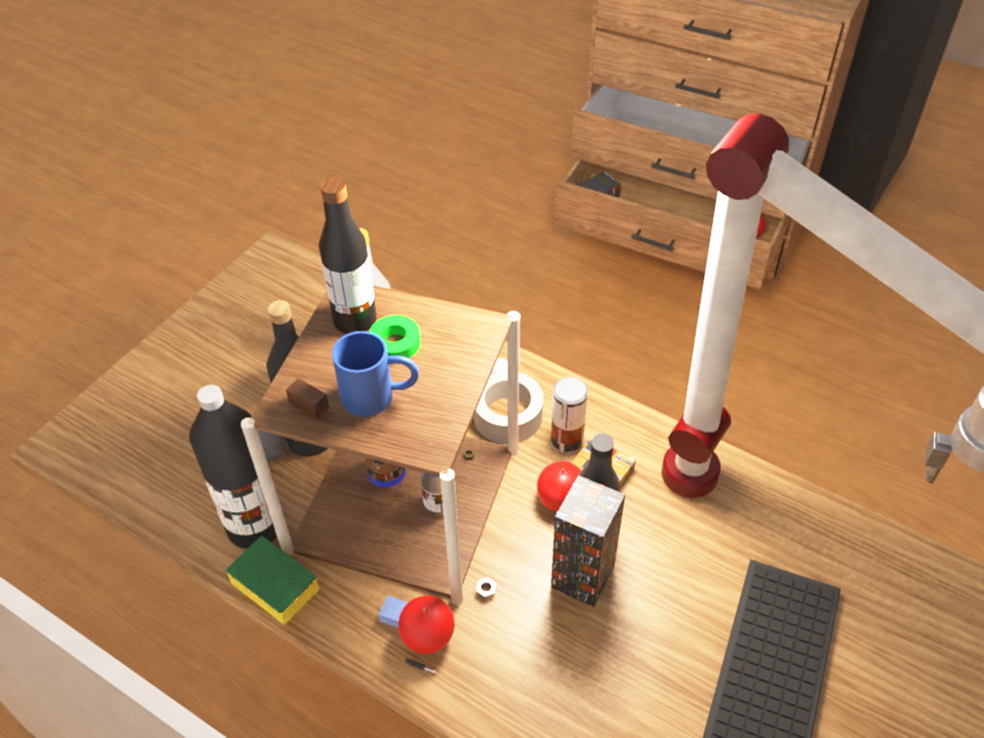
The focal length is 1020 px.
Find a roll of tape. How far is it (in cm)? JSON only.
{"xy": [499, 423], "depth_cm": 160.9}
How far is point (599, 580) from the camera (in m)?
1.40
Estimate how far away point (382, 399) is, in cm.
127.5
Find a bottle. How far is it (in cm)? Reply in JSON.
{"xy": [230, 469], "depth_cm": 136.8}
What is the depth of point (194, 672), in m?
2.08
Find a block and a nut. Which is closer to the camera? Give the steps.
Block: at (307, 399), depth: about 126.8 cm
Nut: at (486, 594), depth: about 145.3 cm
Depths: 126.8 < 145.3
Answer: block
